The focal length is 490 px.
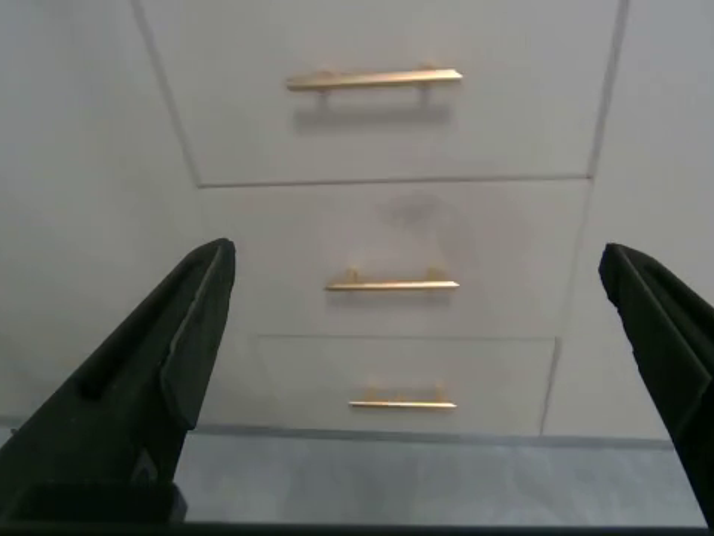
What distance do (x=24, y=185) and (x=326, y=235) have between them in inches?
12.94

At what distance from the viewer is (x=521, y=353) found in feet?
2.030

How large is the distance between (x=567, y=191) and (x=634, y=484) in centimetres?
48.4

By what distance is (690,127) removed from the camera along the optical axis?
394 mm

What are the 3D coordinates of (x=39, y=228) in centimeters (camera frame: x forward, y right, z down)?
(58.7, -36.8, -4.6)

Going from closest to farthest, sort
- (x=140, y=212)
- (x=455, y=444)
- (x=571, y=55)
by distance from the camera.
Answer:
(x=571, y=55), (x=140, y=212), (x=455, y=444)

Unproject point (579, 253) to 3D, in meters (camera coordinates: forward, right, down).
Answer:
(0.499, 0.234, -0.015)

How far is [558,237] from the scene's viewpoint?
1.603ft

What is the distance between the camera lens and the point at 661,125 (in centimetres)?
39.8

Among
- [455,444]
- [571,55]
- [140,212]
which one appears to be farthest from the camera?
[455,444]

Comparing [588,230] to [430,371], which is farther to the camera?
[430,371]

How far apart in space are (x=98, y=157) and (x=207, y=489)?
1.777 ft

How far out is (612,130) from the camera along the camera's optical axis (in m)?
0.406

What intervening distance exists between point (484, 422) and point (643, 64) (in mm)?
553

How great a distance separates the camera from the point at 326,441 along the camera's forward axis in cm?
81.0

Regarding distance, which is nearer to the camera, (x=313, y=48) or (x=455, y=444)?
(x=313, y=48)

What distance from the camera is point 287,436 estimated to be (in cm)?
83.0

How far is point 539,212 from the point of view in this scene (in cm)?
47.1

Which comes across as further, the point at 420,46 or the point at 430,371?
the point at 430,371

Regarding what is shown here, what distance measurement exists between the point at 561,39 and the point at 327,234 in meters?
0.286

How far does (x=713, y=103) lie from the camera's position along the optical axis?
0.379m

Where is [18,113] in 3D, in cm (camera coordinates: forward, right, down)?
(48.3, -32.3, -14.7)

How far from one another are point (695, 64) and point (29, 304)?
812mm
